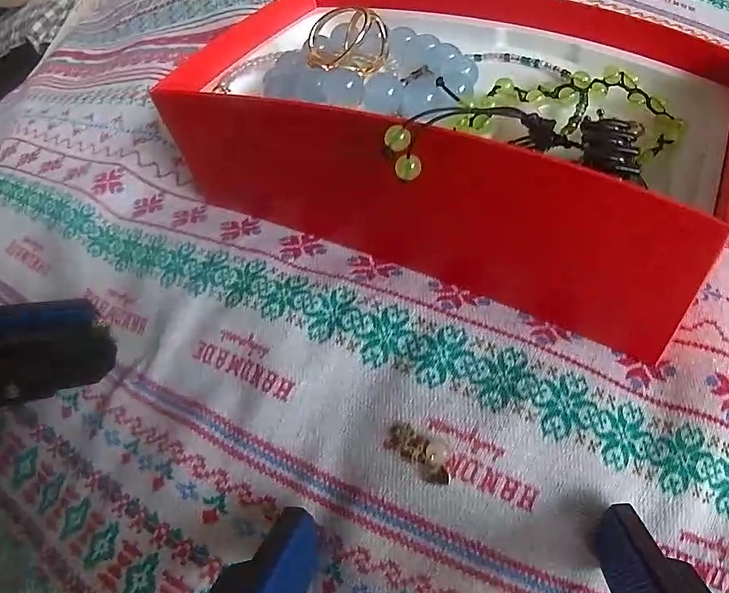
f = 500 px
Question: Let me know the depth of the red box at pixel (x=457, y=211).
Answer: about 4.8 inches

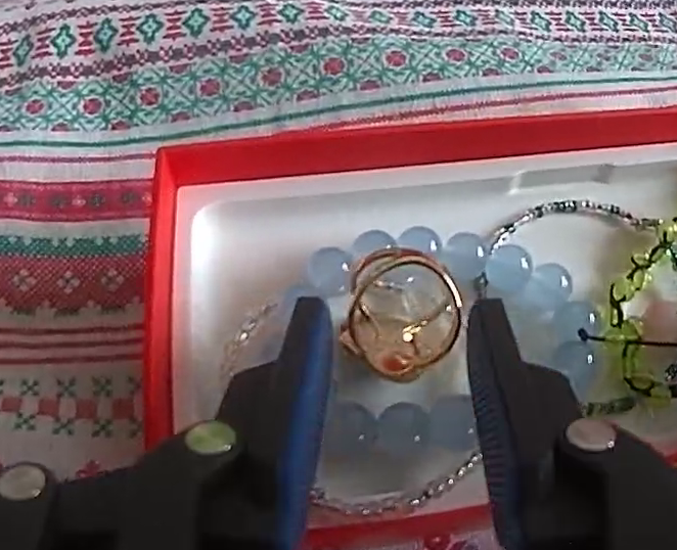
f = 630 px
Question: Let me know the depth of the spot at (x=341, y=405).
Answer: about 5.2 inches

